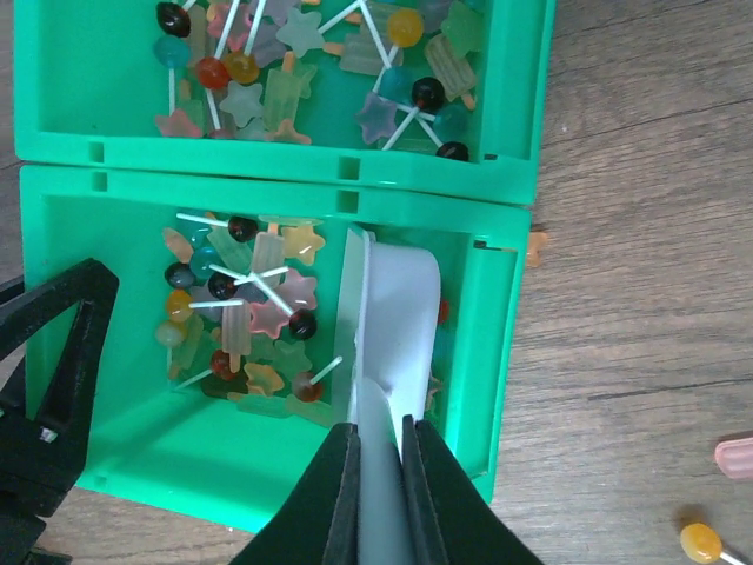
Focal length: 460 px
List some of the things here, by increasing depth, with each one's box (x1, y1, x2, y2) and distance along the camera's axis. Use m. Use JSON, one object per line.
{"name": "green plastic box", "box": [14, 0, 555, 205], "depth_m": 0.175}
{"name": "green star charm", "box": [441, 0, 484, 59], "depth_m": 0.187}
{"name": "yellow lollipop", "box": [387, 8, 424, 48], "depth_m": 0.188}
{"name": "green plastic box", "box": [21, 166, 531, 531], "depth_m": 0.193}
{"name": "blue lollipop", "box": [433, 104, 469, 141], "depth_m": 0.195}
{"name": "blue lollipop", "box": [379, 66, 414, 105], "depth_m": 0.195}
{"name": "purple star charm", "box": [355, 92, 397, 145], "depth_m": 0.200}
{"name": "orange star charm", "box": [267, 119, 312, 145], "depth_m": 0.208}
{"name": "pink star charm", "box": [207, 4, 253, 52], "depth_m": 0.210}
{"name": "pink star charm", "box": [155, 109, 202, 138], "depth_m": 0.215}
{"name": "pink star charm", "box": [276, 268, 318, 311], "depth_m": 0.220}
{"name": "pink star charm", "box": [249, 300, 289, 339], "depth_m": 0.225}
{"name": "green star charm", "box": [272, 340, 312, 381], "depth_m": 0.226}

